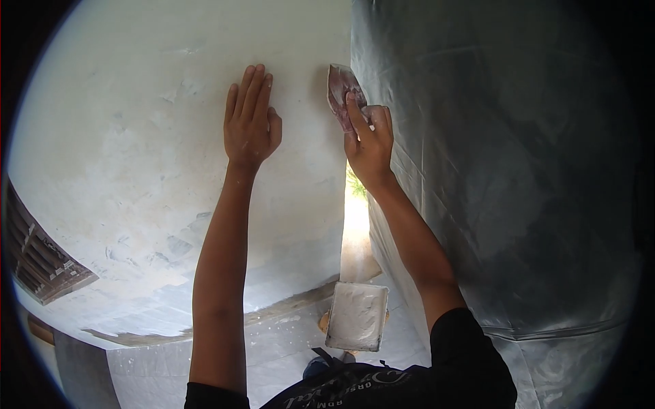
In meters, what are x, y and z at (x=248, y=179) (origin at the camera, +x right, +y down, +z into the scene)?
(-0.126, -0.048, 0.317)

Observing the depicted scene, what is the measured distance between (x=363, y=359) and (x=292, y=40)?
5.254 feet

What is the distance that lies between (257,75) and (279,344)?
5.056 feet

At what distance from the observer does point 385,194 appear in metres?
0.327

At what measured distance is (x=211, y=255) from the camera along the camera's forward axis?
25.2cm

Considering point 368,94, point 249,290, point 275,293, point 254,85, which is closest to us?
point 254,85

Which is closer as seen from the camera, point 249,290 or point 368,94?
point 368,94

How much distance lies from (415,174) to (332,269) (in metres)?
0.691

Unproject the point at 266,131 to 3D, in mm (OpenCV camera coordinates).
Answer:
(-90, -115, 285)

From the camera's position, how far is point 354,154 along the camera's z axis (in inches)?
11.83

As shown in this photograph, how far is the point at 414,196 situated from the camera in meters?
0.413

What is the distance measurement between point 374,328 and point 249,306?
65.7 centimetres

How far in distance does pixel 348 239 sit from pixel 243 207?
4.956ft

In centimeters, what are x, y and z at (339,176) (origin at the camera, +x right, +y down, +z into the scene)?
(2.8, -7.9, 49.5)

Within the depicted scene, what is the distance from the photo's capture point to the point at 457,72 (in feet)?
2.180

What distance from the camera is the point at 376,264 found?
1.629 m

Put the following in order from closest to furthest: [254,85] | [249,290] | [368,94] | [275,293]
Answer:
[254,85] → [368,94] → [249,290] → [275,293]

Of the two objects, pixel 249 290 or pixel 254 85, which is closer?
pixel 254 85

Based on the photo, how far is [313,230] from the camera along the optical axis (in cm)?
63.0

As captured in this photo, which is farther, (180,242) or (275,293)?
(275,293)

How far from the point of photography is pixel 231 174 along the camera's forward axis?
309 mm

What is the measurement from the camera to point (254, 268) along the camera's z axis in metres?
0.684

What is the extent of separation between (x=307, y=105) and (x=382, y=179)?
0.176m
